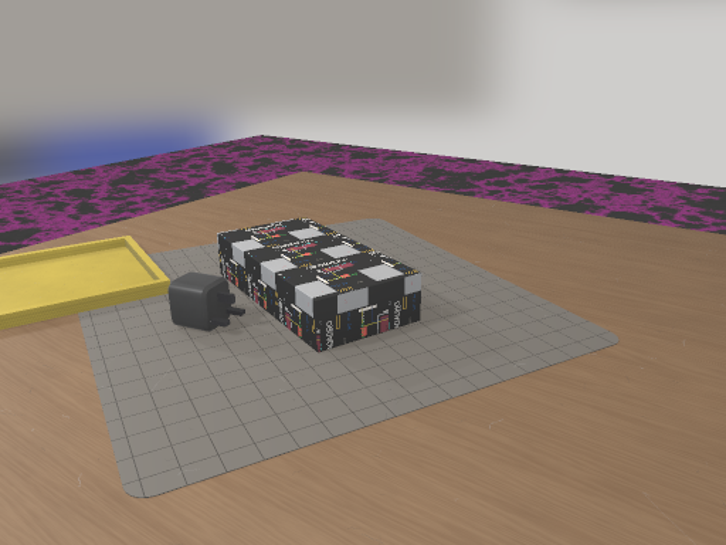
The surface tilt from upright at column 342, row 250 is 90 degrees.
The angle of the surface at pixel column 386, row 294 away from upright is 0 degrees.
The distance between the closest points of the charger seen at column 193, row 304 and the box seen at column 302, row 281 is 2.4cm.
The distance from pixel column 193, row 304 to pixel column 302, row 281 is 9.0cm.
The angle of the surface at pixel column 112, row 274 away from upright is 90 degrees.
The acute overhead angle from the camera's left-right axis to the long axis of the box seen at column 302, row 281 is 57 degrees.
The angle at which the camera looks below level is 21 degrees.
